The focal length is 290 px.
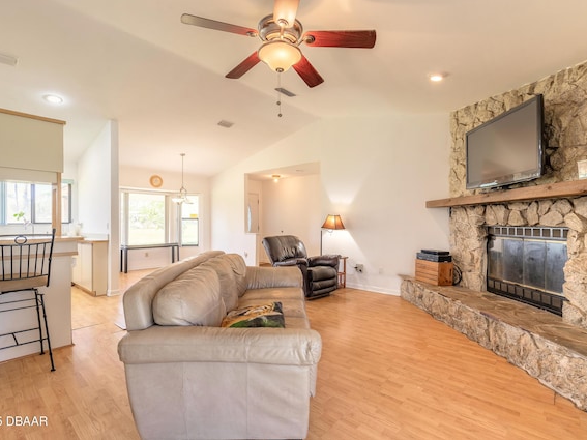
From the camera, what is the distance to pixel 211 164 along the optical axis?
7.28 metres

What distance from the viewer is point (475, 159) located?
140 inches

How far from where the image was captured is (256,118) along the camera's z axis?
17.1ft

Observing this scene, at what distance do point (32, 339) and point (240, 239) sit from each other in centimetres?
482

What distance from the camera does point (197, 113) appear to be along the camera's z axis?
4741 mm

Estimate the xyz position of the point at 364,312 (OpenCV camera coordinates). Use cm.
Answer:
(95, 122, 385)

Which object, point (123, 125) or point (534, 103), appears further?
point (123, 125)

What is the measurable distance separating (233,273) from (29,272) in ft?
5.78

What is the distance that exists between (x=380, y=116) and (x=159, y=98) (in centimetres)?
345

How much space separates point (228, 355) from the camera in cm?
141

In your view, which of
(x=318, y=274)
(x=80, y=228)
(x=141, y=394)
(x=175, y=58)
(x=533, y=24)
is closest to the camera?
(x=141, y=394)

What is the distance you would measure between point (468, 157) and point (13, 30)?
504 cm

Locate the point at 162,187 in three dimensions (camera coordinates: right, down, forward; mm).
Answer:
(-3385, -829, 7528)

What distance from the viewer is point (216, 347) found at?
4.65ft

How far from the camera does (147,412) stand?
1.46m

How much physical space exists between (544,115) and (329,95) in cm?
245

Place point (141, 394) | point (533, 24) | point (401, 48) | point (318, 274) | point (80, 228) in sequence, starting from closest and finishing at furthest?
point (141, 394) < point (533, 24) < point (401, 48) < point (318, 274) < point (80, 228)

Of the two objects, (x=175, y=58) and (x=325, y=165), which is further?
(x=325, y=165)

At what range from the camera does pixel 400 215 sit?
15.5 ft

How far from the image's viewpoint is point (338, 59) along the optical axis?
3.03 metres

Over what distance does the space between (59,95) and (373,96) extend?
4.18 m

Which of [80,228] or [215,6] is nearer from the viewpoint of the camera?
[215,6]

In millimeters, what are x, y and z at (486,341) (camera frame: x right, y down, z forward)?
(1849, 1162, 2774)
